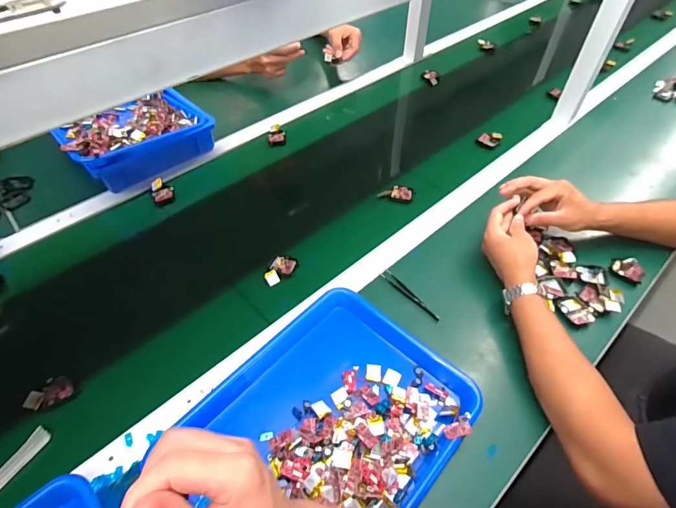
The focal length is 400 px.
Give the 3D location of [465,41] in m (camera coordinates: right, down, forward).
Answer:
(0.359, -0.597, 1.133)

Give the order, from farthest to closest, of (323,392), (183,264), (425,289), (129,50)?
1. (183,264)
2. (425,289)
3. (323,392)
4. (129,50)

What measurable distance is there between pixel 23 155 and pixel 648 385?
1.215m

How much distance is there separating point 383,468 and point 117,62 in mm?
436

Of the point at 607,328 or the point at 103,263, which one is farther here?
the point at 103,263

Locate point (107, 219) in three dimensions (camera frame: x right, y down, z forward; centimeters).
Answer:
(-40.8, -6.0, 71.4)

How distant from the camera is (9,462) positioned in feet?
1.481

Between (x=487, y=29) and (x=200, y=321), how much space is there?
1.141 metres

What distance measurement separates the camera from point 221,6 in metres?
0.283

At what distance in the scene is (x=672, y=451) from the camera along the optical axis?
14.74 inches

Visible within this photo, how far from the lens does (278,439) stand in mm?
464

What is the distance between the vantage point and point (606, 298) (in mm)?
586

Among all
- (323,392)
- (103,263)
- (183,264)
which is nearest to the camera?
(323,392)

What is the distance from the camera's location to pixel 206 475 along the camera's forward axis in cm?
23.5

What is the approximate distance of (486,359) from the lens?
1.766ft

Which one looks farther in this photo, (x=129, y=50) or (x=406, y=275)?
(x=406, y=275)

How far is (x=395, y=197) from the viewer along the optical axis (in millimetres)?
736

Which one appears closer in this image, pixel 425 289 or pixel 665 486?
pixel 665 486

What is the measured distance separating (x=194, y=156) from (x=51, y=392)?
1.572ft

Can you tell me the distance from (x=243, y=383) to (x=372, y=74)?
2.723ft

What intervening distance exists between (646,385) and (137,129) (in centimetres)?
102.1

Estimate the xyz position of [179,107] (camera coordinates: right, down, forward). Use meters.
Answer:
(-0.320, -0.295, 0.817)

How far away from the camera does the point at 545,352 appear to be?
0.489 metres
